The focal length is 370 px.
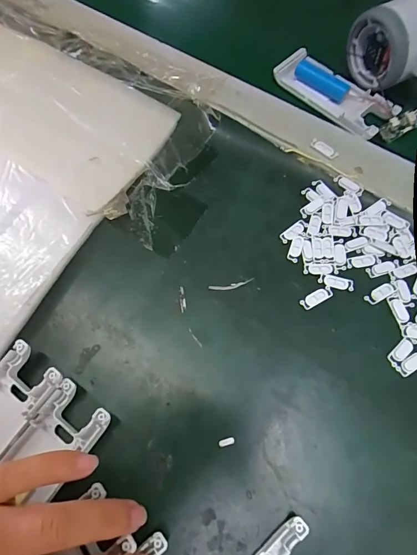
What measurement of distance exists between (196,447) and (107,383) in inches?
2.78

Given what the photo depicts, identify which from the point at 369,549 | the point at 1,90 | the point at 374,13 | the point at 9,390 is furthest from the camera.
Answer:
the point at 1,90

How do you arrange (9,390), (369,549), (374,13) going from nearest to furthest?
(369,549) < (9,390) < (374,13)

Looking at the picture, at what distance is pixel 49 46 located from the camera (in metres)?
0.337

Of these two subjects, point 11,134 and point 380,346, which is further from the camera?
point 11,134

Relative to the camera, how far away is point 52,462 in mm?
181

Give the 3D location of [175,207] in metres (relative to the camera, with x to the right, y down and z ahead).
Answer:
(-0.026, -0.054, 0.287)

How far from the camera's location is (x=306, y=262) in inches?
10.38

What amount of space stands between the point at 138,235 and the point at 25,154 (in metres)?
0.118

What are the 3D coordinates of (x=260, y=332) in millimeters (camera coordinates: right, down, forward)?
(35, 37, 249)

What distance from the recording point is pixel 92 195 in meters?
0.280

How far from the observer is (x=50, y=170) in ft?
0.957

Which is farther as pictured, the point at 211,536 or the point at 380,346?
the point at 380,346

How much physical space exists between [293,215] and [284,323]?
0.084 m

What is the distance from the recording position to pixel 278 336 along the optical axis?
246mm

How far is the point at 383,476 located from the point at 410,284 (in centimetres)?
12.4

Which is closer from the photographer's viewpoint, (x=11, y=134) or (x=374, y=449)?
(x=374, y=449)

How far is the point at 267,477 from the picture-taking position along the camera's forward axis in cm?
21.7

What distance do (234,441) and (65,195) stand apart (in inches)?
8.42

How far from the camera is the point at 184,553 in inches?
7.94

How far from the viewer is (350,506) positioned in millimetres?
210

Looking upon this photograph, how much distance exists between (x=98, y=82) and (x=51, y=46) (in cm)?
6.0

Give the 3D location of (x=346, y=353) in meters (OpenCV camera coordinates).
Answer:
(0.091, 0.050, 0.242)
